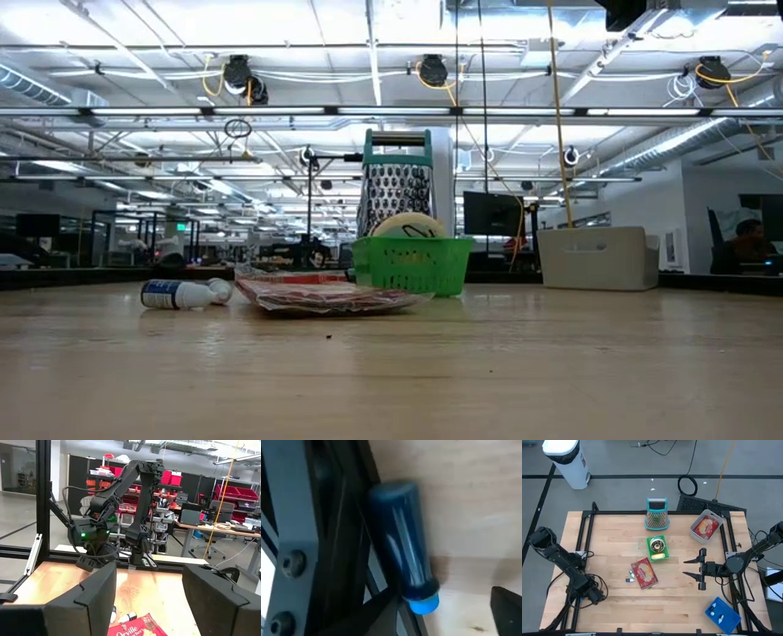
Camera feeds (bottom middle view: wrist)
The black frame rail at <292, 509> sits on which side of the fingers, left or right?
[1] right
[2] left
[2] left
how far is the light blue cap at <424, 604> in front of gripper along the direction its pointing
0.7 cm
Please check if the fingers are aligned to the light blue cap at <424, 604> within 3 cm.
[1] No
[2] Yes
[2] Yes
